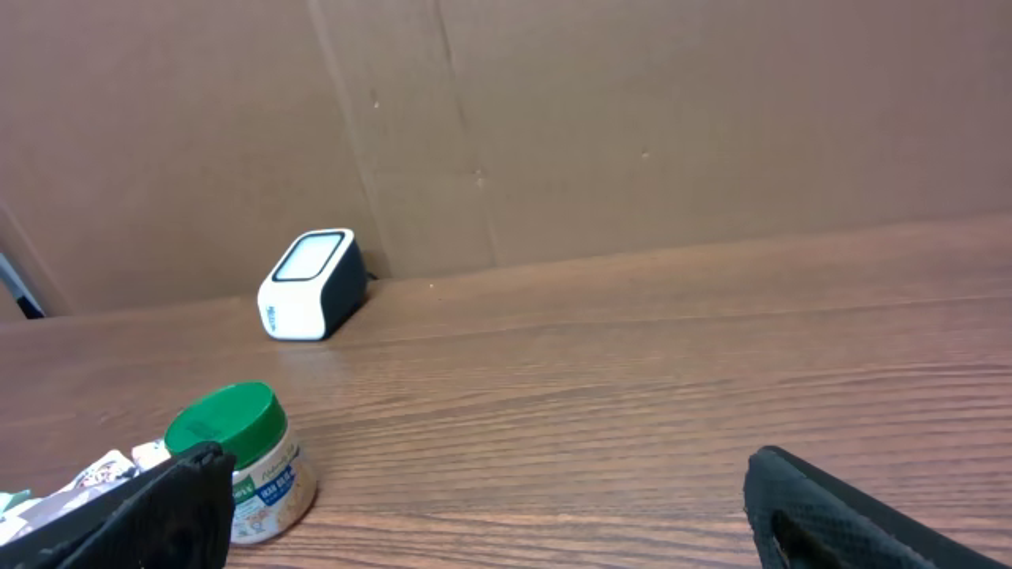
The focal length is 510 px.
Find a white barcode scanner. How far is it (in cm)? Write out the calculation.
Position in the image: (310, 294)
Endpoints: (261, 284), (366, 284)
Size in pixels = 366 - 261 = 105 px
Actual size ≈ 11.7 cm
Depth = focal length * actual size / size in pixels = 510 * 11.7 / 105 = 56.8 cm
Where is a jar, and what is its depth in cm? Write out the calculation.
Position in the image: (237, 418)
Endpoints: (205, 397), (290, 525)
Size in pixels = sqrt((290 - 205)^2 + (525 - 397)^2) = 154 px
Actual size ≈ 10.0 cm
Depth = focal length * actual size / size in pixels = 510 * 10.0 / 154 = 33.1 cm
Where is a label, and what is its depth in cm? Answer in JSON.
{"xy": [272, 484], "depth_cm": 31.8}
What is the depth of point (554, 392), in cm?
40.8
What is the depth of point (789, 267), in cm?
50.8
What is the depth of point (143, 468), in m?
0.386
